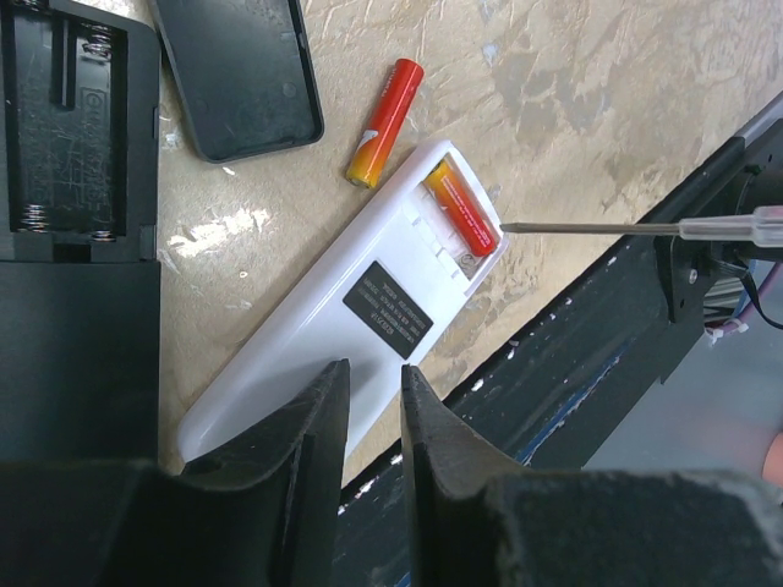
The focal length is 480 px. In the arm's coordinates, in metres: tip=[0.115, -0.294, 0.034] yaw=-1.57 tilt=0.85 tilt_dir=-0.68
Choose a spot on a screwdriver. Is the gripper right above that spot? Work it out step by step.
Screwdriver: pixel (760, 226)
Going straight down, the gripper lands at: (356, 366)
Gap right in the image ~ 0.058 m
Gap up in the image ~ 0.049 m
Image right, in the arm's axes = (cos(yaw), sin(yaw)) = (cos(-1.57), sin(-1.57)) = (0.001, -1.000)
Image up, in the arm's axes = (-sin(yaw), cos(yaw)) = (1.000, 0.001)
Move = gap right * image right + gap up * image up = 0.058 * (0.001, -1.000) + 0.049 * (1.000, 0.001) = (0.049, -0.058) m
Target = tip + move = (0.115, -0.294) + (0.049, -0.058) = (0.164, -0.352) m
Length of the move = sqrt(0.049**2 + (-0.058)**2) = 0.076 m
Lined up (within 0.02 m)? 0.076 >= 0.02, so no
